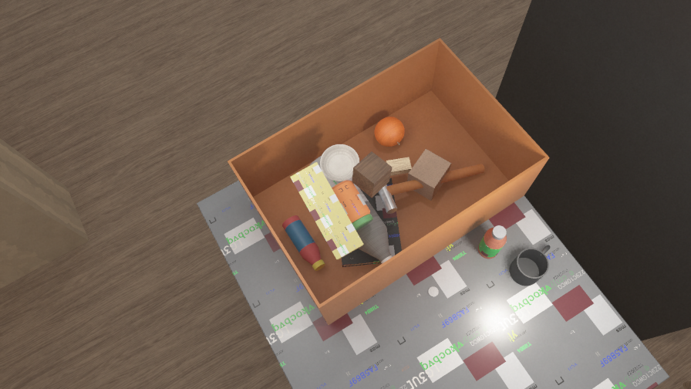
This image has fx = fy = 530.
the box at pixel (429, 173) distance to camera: 1.31 m
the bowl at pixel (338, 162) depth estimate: 1.29 m
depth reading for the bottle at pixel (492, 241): 1.21 m
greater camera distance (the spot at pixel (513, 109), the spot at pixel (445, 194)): the spot at pixel (513, 109)
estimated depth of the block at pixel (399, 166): 1.32 m
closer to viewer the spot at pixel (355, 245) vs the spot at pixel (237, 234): the spot at pixel (355, 245)
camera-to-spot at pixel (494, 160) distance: 1.39 m
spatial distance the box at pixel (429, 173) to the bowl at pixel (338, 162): 0.23 m
